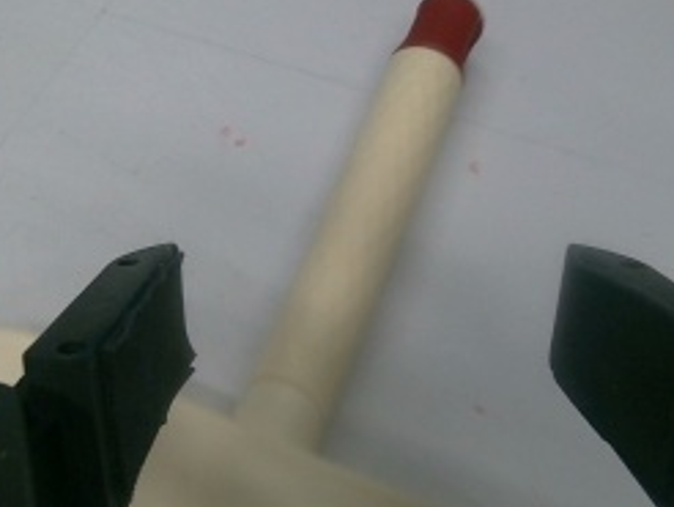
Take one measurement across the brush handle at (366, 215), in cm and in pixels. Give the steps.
Real size: about 2.2 cm
Edge pixels: (331, 200), (402, 231)
Size in the image = sqrt((402 - 331)^2 + (231 - 200)^2) = 77 px
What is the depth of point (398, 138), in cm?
17.8
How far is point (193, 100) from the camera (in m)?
0.194
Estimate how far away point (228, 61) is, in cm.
20.3
